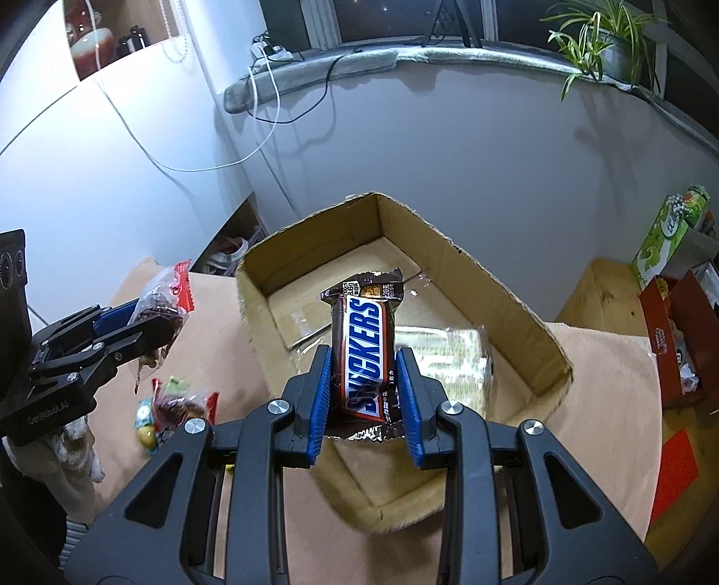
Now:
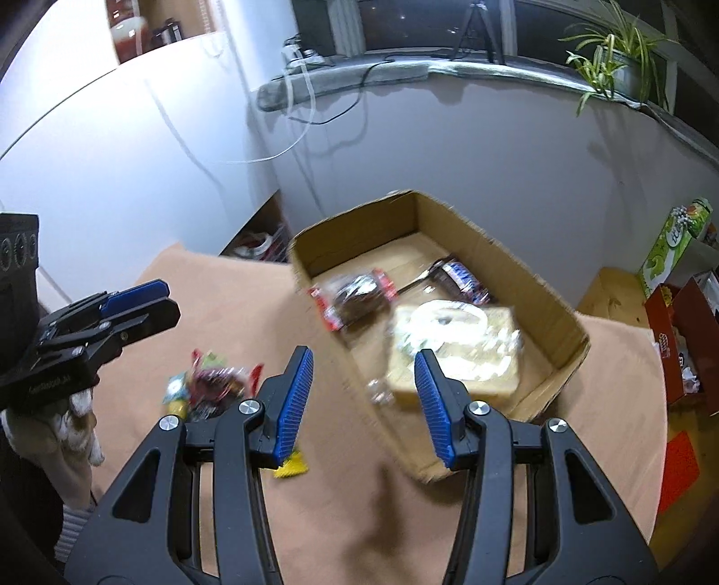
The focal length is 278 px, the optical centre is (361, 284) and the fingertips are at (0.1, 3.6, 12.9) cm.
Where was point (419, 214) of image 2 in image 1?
[382, 218]
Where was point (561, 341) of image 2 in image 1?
[540, 366]
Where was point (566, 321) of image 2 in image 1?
[547, 345]
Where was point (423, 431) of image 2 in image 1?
[381, 467]
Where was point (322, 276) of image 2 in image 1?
[278, 293]
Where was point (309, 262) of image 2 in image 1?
[263, 280]
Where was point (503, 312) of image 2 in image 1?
[470, 336]
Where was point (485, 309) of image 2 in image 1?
[450, 330]
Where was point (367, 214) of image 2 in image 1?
[325, 222]
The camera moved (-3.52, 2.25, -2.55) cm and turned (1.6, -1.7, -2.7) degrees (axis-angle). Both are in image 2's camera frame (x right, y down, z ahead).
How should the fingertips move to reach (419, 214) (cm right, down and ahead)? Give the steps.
Match in image 1: (382, 218)
Lens distortion: too large to triangulate
Depth ≈ 33.1 cm
Right of the camera ≈ 7.2 cm
Down from the camera ≈ -8.6 cm
Offset = (right, down, depth) - fingertips = (7.2, -8.6, 33.1) - (0.1, 3.6, 12.9) = (7.1, -12.2, 20.2) cm
Between the fingers? no
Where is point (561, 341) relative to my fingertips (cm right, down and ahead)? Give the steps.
Match in image 1: (540, 366)
Lens distortion: too large to triangulate
Depth ≈ 18.7 cm
Right of the camera ≈ 16.9 cm
Down from the camera ≈ 4.8 cm
Offset = (right, down, depth) - fingertips = (16.9, 4.8, 18.7) - (0.1, 3.6, 12.9) = (16.8, 1.2, 5.8) cm
Between the fingers? no
